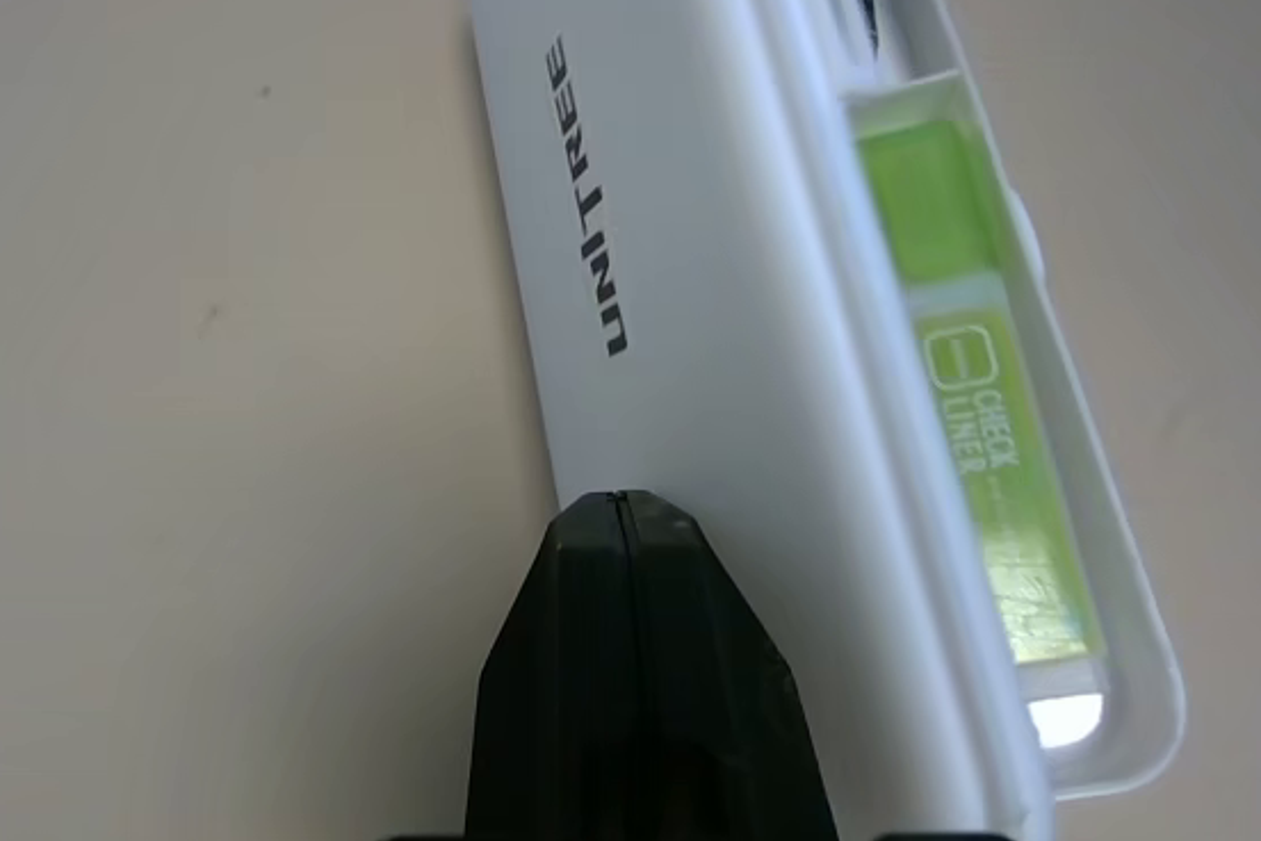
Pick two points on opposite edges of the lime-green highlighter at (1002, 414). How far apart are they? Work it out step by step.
Actual size ≈ 10.5 cm
Edge pixels: (916, 126), (1075, 659)
Size in the image = sqrt((1075 - 916)^2 + (659 - 126)^2) = 556 px
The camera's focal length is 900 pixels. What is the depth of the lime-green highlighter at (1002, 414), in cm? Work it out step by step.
Depth = focal length * actual size / size in the image = 900 * 10.5 / 556 = 17.0 cm
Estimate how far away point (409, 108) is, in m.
0.212
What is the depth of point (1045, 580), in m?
0.157
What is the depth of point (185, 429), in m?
0.202
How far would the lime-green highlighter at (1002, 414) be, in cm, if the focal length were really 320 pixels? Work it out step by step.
Depth = focal length * actual size / size in the image = 320 * 10.5 / 556 = 6.0 cm
